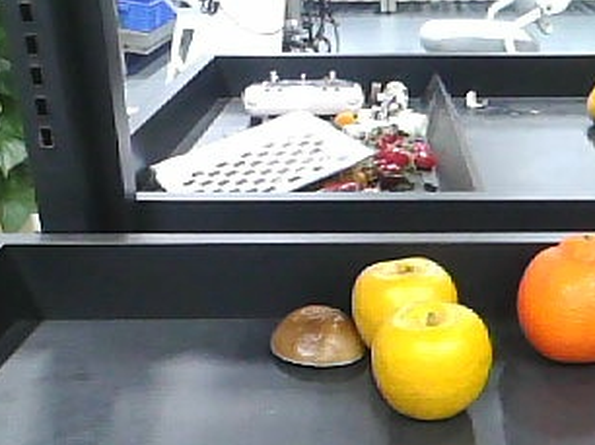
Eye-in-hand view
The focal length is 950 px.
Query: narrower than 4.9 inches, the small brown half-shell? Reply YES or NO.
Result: YES
